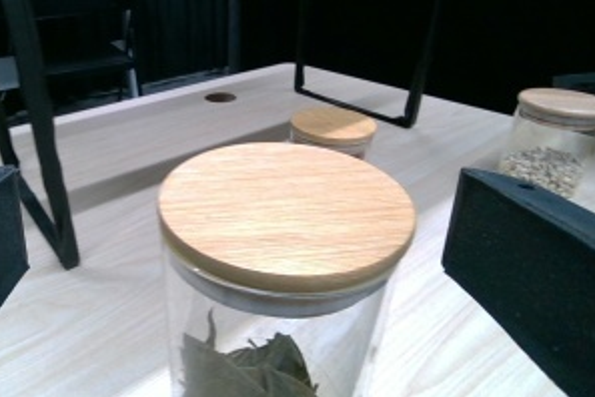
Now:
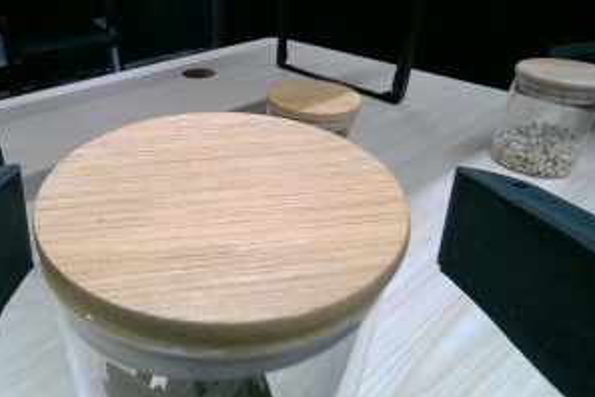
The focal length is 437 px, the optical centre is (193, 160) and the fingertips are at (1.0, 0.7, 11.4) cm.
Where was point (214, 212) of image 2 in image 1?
[283, 212]
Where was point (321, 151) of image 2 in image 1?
[352, 172]
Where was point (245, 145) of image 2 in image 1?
[297, 168]
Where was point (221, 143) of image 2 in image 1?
[279, 166]
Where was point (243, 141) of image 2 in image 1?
[295, 165]
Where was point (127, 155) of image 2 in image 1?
[213, 174]
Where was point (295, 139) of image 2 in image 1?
[332, 163]
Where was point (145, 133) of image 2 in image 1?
[220, 158]
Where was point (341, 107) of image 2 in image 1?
[359, 132]
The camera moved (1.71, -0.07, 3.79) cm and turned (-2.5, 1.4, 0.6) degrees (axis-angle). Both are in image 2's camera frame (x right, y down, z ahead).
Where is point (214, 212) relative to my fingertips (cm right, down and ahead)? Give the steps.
Match in image 1: (283, 212)
Lens distortion: small
Corrected for the turn = (283, 212) rotated by (2.5, -1.4, -0.6) degrees = (272, 192)
Shift in x = 272 - 214 = 58 px
Pixels from centre = 272 - 193 = 79 px
Depth = (focal length × move right - pixels from centre × move ahead) / shift = (437 × 1.71 - 79 × 3.79) / 58 = (747.27 - 299.41) / 58 = 447.86 / 58 = 7.7 cm
Right of the camera = (x - centre x) × depth / focal length = (214 - 193) × 7.7 / 437 = 0.4 cm
Down from the camera = (y - centre y) × depth / focal length = (212 - 160) × 7.7 / 437 = 0.9 cm
Offset = (right, down, depth) - fingertips = (0.4, 0.9, 7.7) - (1.0, 0.7, 11.4) = (-0.6, 0.2, -3.7) cm
Is that point where the fingertips would close? maybe
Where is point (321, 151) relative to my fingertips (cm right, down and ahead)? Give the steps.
Match in image 1: (352, 172)
Lens distortion: small
Corrected for the turn = (352, 172) rotated by (2.5, -1.4, -0.6) degrees = (340, 151)
Shift in x = 340 - 321 = 19 px
Pixels from centre = 340 - 193 = 147 px
Depth = (focal length × move right - pixels from centre × move ahead) / shift = (437 × 1.71 - 147 × 3.79) / 19 = (747.27 - 557.13) / 19 = 190.14 / 19 = 10.0 cm
Right of the camera = (x - centre x) × depth / focal length = (321 - 193) × 10.0 / 437 = 2.9 cm
Down from the camera = (y - centre y) × depth / focal length = (151 - 160) × 10.0 / 437 = -0.2 cm
Offset = (right, down, depth) - fingertips = (2.9, -0.2, 10.0) - (1.0, 0.7, 11.4) = (1.9, -0.9, -1.4) cm
Is that point where the fingertips would close? maybe
